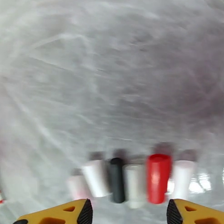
measured distance the shiny red cap at (158, 177) to the spot at pixel (10, 203): 27.2 cm
shallower of the spot at pixel (105, 78) and the shiny red cap at (158, 177): the shiny red cap at (158, 177)
sensor-to-spot at pixel (152, 56) distance: 13.9 cm
depth offset the spot at pixel (10, 203) relative to the spot at pixel (41, 110): 7.1 cm
the spot at pixel (38, 137) depth value: 20.2 cm
the spot at pixel (69, 109) camera range: 17.7 cm
estimated depth of the spot at pixel (146, 172): 14.7 cm
